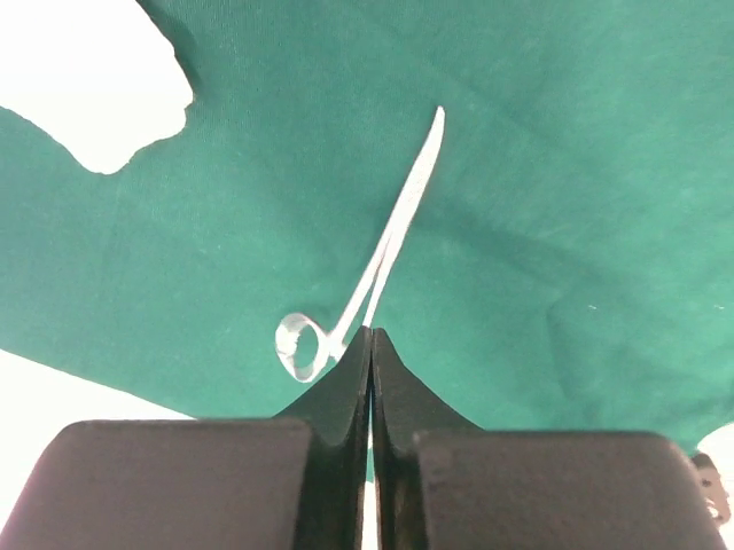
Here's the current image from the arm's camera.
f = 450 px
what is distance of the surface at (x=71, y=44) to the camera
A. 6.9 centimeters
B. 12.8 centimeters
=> B
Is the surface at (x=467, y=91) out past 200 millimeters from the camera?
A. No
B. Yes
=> A
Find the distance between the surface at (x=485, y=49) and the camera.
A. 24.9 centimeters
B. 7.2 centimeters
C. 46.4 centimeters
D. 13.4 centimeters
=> D
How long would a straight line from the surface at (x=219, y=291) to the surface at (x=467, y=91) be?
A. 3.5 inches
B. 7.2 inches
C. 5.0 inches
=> C
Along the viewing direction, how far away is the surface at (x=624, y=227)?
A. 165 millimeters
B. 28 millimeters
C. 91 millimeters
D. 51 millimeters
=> A
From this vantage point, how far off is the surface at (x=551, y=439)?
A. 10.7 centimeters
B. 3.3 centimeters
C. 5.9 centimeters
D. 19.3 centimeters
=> B
